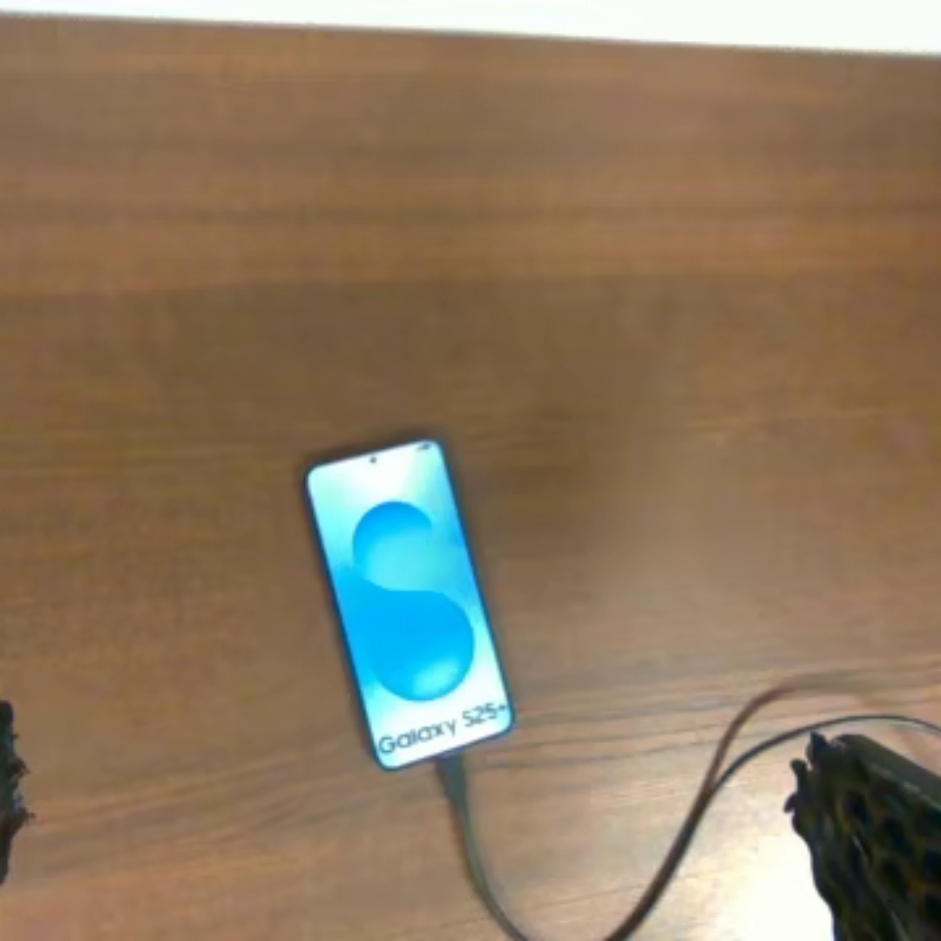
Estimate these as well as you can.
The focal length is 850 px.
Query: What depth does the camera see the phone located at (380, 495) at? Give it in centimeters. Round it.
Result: 44 centimeters
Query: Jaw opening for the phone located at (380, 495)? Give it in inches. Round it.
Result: 3 inches
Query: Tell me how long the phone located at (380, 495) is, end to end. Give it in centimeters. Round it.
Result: 16 centimeters
